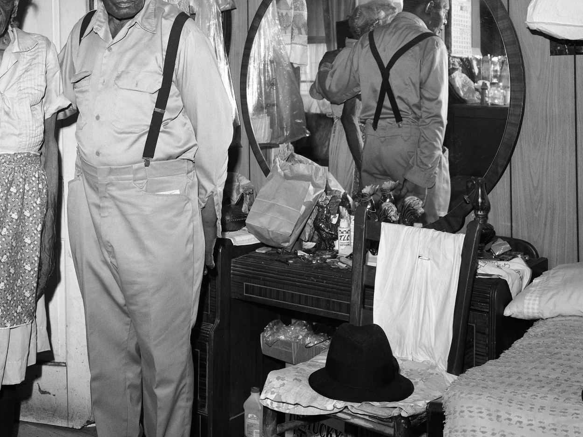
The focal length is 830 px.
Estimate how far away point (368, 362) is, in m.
2.455
